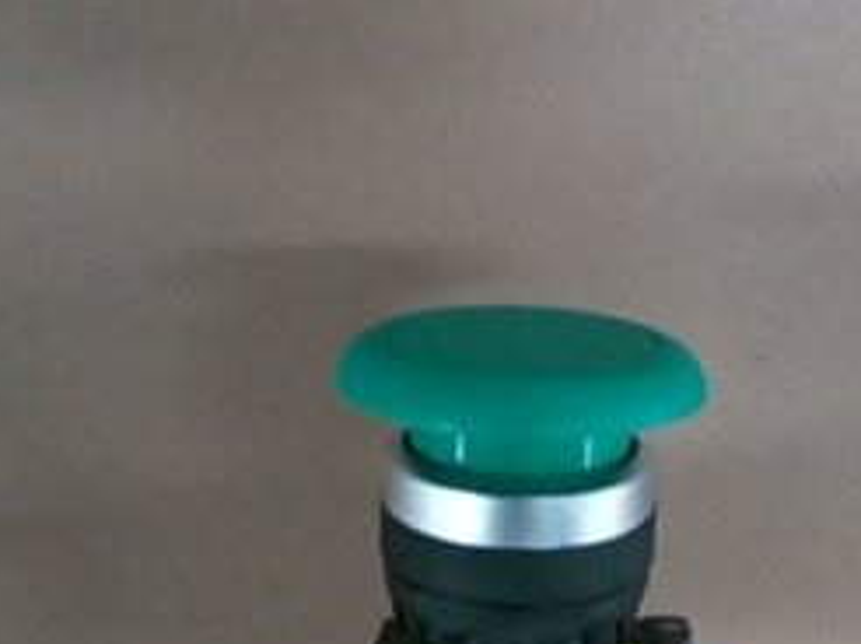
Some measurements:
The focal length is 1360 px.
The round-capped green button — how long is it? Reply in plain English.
Approximately 3.7 cm.
